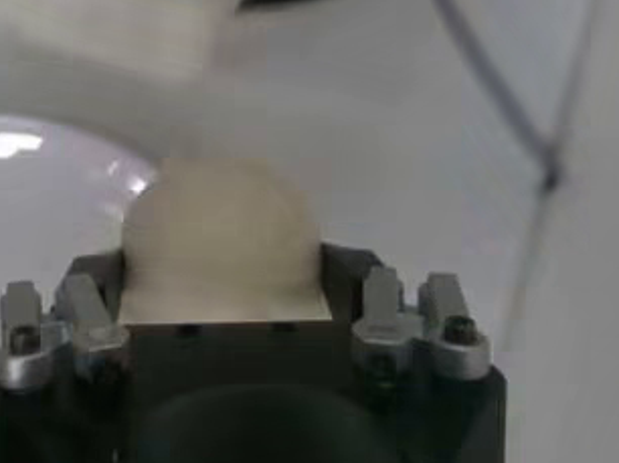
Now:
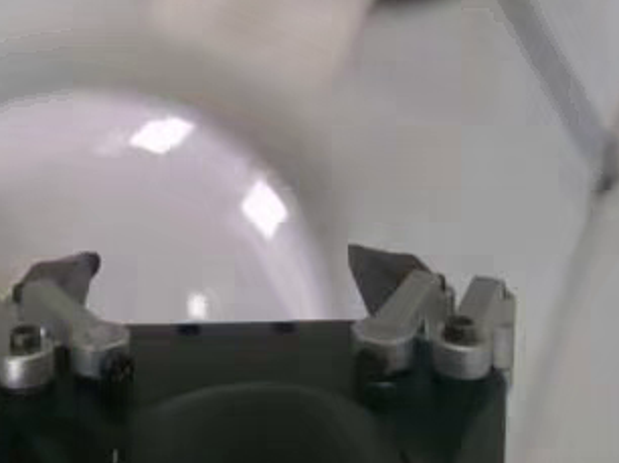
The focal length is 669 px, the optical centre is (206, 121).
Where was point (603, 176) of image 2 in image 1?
[547, 175]
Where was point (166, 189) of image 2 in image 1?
[75, 212]
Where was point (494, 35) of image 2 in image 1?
[423, 31]
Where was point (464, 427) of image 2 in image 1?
on the gripper
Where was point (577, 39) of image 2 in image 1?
[512, 31]
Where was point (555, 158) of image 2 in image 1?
[495, 158]
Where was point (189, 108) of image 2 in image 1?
[98, 124]
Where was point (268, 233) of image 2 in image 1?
hidden
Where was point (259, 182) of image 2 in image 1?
hidden
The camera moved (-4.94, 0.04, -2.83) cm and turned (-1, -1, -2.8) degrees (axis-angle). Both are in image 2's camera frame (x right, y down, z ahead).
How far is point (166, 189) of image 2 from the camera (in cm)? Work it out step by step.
Same point in image 1: (75, 212)
Lens distortion: small
With the camera's turn undone = (75, 212) rotated by (1, 1, 2.8) degrees = (83, 194)
Disparity in x = 83 - 166 = -83 px
Pixels from centre = 83 - 206 = -123 px
Depth = (focal length * move right - pixels from centre * move ahead) / disparity = (669 * (-4.94) - (-123) * (-2.83)) / (-83) = (-3304.86 - 348.09) / (-83) = -3652.95 / (-83) = 44.0 cm
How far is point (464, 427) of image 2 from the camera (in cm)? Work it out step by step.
Same point in image 1: it moves with the camera, so can't triangulate
Depth: about 13.3 cm
